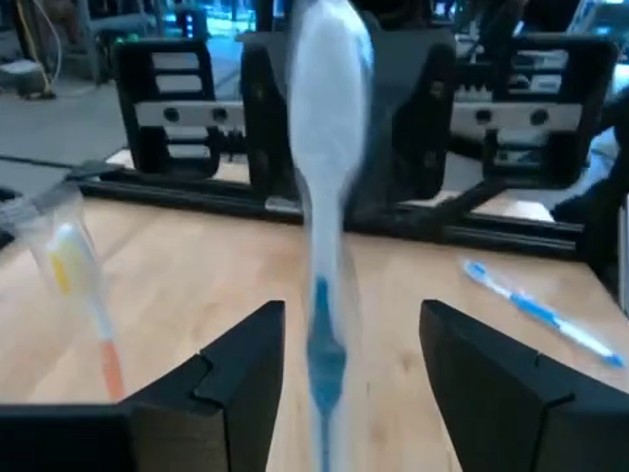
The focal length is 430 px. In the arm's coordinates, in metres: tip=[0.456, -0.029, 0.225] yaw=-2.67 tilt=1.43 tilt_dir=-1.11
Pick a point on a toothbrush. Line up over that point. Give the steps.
Toothbrush: at (312, 93)
Where the gripper would land: below the image
Error right in the image: about -0.014 m
Error up in the image: about 0.003 m
Image right, in the arm's axes = (cos(yaw), sin(yaw)) = (cos(-2.67), sin(-2.67)) = (-0.891, -0.454)
Image up, in the arm's axes = (-sin(yaw), cos(yaw)) = (0.454, -0.891)
Move = error right * image right + error up * image up = -0.014 * (-0.891, -0.454) + 0.003 * (0.454, -0.891) = (0.014, 0.004) m
Target = tip + move = (0.456, -0.029) + (0.014, 0.004) = (0.470, -0.025) m
Length of the move = sqrt(0.014^2 + 0.004^2) = 0.015 m
Already lined up (within 0.02 m)? 0.015 < 0.02, so yes
